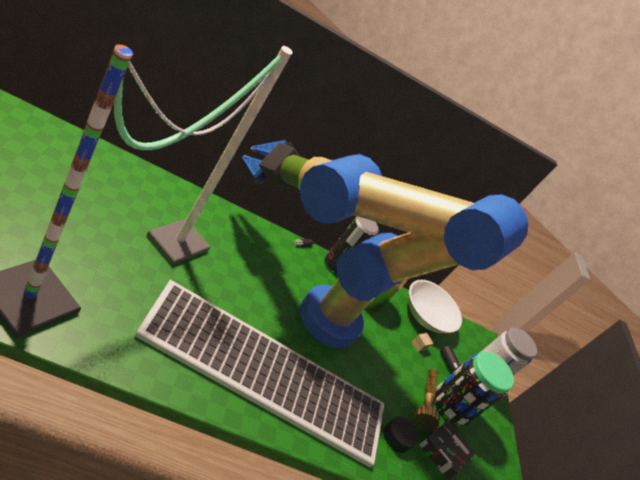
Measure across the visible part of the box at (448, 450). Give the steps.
Actual size ~ 7.6 cm
Edge pixels: (433, 432), (462, 467)
Size in the image = sqrt((462 - 433)**2 + (467 - 432)**2) = 45 px
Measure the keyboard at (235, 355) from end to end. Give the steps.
Actual size ~ 42.9 cm
Edge pixels: (152, 308), (378, 437)
Size in the image = sqrt((378 - 152)**2 + (437 - 308)**2) = 260 px
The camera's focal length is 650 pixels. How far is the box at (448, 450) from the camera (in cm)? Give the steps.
Depth = focal length * actual size / size in the image = 650 * 7.6 / 45 = 109.8 cm
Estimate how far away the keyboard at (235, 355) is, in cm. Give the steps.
Depth = focal length * actual size / size in the image = 650 * 42.9 / 260 = 107.2 cm
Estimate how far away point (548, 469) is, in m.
1.451
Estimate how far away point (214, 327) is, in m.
1.069
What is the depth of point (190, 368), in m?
1.009
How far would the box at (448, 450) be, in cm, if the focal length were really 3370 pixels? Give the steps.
Depth = focal length * actual size / size in the image = 3370 * 7.6 / 45 = 569.2 cm
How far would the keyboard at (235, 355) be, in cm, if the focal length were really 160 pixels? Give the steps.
Depth = focal length * actual size / size in the image = 160 * 42.9 / 260 = 26.4 cm
